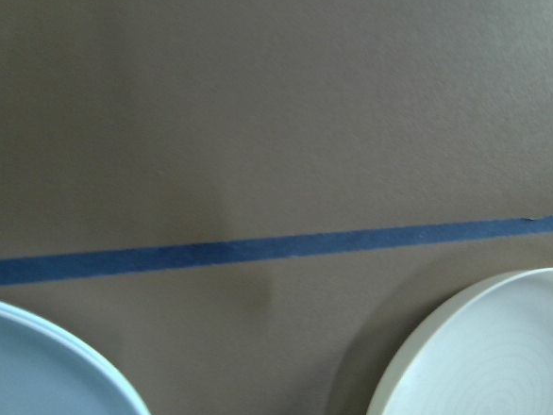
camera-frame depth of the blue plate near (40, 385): 16 cm
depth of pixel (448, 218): 22 cm
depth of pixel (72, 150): 16 cm
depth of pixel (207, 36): 17 cm
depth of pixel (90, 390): 17 cm
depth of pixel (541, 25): 22 cm
